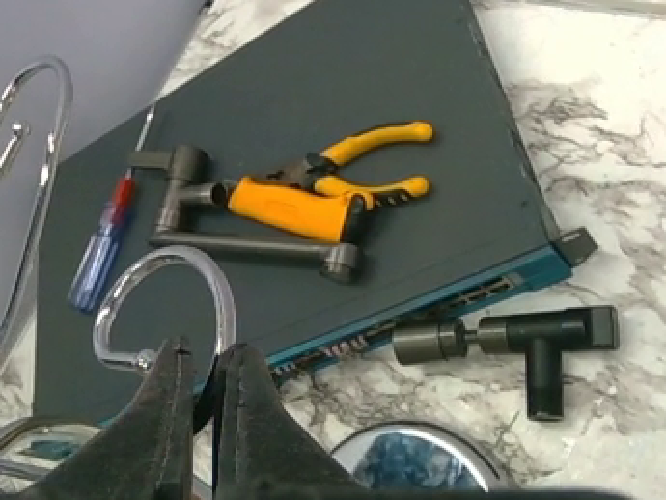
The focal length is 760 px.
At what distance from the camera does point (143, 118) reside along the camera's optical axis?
0.683m

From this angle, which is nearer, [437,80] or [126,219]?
[437,80]

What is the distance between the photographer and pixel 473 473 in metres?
0.437

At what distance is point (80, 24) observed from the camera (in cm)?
73.4

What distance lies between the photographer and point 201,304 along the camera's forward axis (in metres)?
0.574

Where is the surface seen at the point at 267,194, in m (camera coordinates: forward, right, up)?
(0.542, -0.048, 0.040)

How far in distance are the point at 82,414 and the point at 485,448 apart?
319 mm

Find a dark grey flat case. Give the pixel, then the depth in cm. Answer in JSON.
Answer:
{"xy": [365, 103], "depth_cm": 54.9}

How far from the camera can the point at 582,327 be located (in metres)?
0.435

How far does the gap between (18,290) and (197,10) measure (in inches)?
14.16

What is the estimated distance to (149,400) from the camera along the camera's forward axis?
0.108 meters

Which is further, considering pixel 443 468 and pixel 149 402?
pixel 443 468

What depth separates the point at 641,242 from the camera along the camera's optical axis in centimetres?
46.0

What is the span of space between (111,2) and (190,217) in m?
0.296

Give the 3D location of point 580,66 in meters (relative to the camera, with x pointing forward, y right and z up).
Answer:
(0.526, 0.164, 0.123)

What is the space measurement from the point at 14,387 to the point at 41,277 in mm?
124

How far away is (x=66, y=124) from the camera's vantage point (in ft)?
2.473

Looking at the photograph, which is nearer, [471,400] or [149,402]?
[149,402]
